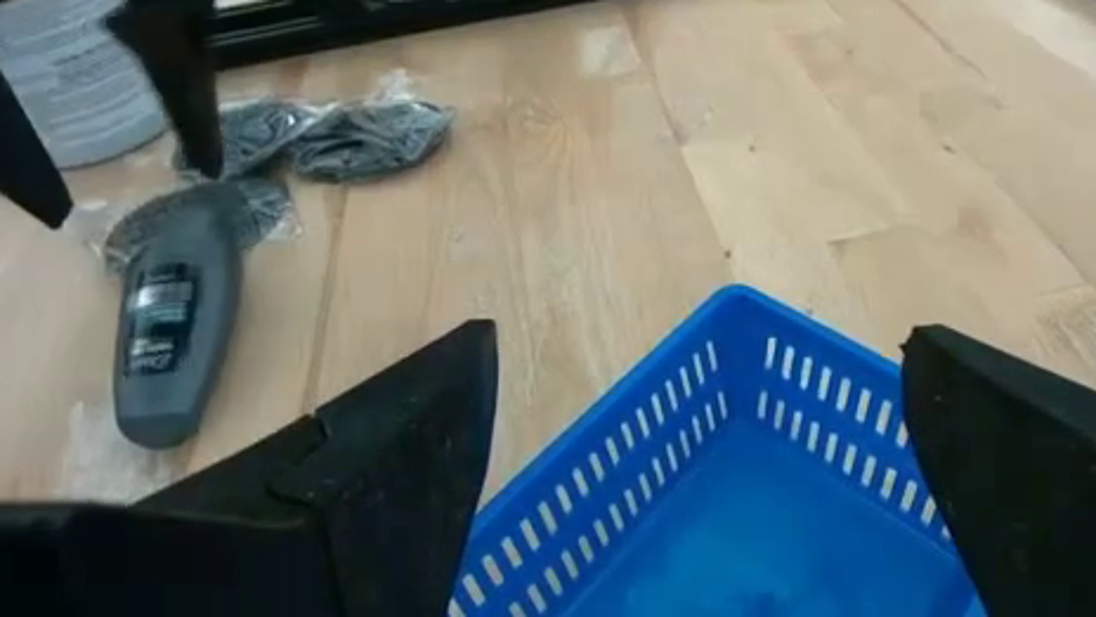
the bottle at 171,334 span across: 47 mm.
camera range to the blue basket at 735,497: 263 mm.
